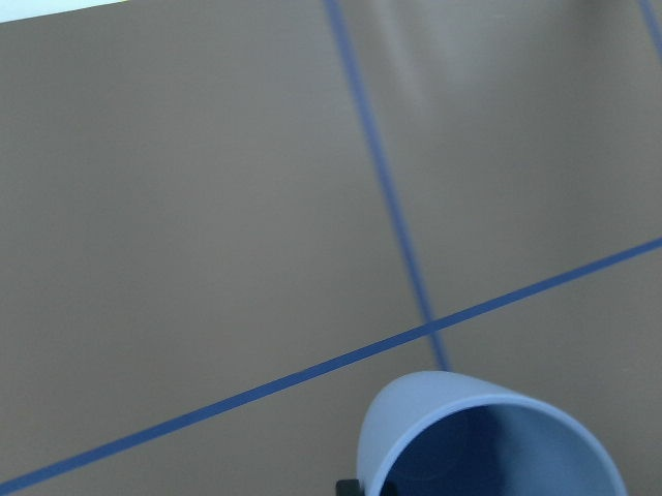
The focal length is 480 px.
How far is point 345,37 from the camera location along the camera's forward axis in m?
0.503

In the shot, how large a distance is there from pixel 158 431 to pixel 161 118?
11.14 inches

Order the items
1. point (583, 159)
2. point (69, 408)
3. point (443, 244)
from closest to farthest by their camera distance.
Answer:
point (69, 408) → point (443, 244) → point (583, 159)

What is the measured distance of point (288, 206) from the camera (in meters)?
0.464

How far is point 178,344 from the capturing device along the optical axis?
0.427 m

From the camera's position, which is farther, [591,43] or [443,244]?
[591,43]

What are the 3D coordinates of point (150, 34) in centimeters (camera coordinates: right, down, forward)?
(-17.4, -20.8, 46.1)

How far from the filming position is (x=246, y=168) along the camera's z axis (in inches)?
18.18

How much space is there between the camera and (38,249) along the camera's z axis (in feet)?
1.359

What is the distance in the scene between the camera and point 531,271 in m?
0.506

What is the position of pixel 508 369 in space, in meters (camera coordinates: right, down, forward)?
(0.177, 0.119, 0.482)

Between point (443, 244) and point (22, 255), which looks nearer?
point (22, 255)

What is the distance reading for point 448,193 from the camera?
50.1cm

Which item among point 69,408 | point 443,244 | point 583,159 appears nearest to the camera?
point 69,408

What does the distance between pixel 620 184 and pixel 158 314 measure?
1.690ft

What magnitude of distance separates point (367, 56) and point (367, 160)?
11.4 centimetres

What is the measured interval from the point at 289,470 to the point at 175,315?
0.172 metres

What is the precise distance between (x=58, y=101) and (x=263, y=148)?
0.615 feet

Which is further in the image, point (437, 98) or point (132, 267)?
point (437, 98)

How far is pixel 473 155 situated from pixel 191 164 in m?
0.290

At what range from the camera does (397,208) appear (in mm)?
486

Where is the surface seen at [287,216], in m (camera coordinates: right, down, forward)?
(-0.043, -0.033, 0.463)

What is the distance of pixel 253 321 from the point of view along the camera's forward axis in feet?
1.451
